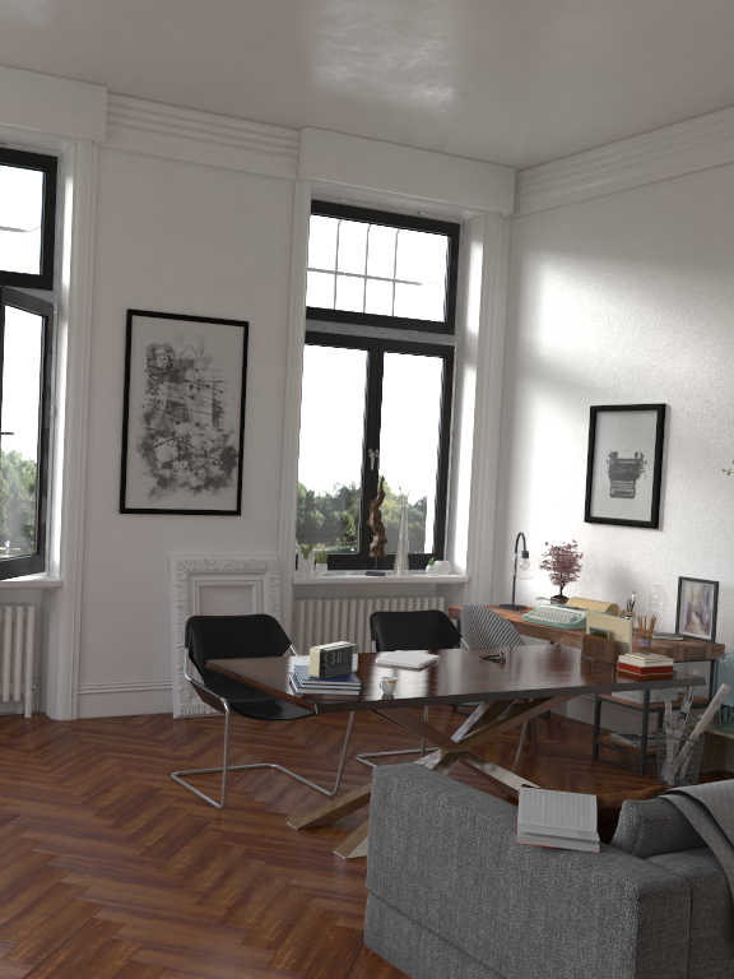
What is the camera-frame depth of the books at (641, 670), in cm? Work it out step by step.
Edges: (617, 667), (673, 673)
True span across the line of sight ≈ 28.0 cm
Apparent span = sqrt((673 - 617)^2 + (673 - 667)^2) = 56 px
Focal length ≈ 1130 px
Distance = focal length * true span / apparent span = 1130 * 28.0 / 56 = 565.0 cm
